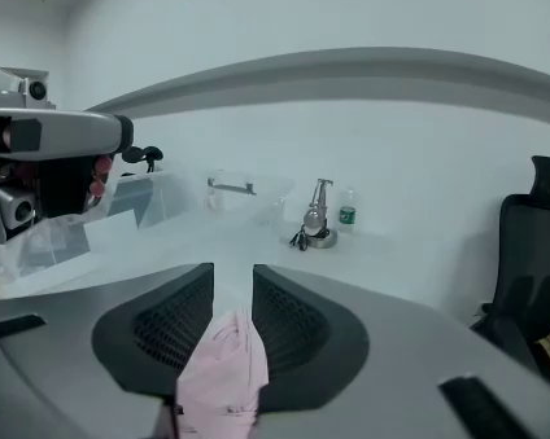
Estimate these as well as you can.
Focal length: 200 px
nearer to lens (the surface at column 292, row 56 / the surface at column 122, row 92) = the surface at column 292, row 56
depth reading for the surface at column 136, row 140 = 113.4 centimetres
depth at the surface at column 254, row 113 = 83.1 centimetres
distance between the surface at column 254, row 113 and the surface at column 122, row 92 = 95.5 centimetres
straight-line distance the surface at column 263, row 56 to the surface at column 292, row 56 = 11.1 centimetres
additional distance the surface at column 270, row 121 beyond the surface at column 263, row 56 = 23.6 centimetres
